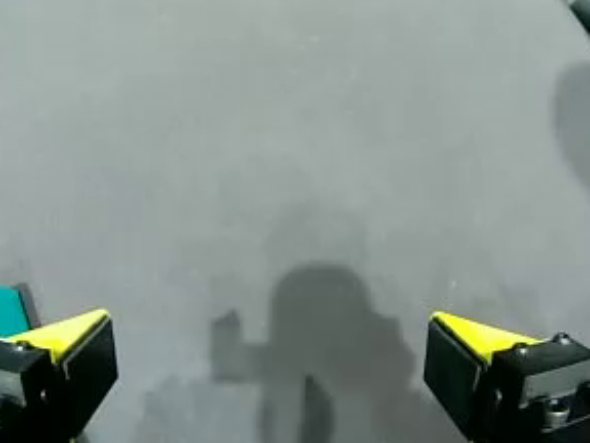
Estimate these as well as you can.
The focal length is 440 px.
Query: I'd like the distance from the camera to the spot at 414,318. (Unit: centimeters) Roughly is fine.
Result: 30 cm
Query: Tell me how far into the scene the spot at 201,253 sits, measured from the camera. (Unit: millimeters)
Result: 308 mm
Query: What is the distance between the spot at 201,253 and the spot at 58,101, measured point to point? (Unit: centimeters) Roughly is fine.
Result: 19 cm
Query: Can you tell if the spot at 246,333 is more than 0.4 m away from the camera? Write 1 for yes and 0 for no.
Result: 0
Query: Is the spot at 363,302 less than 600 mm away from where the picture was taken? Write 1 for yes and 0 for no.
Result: 1
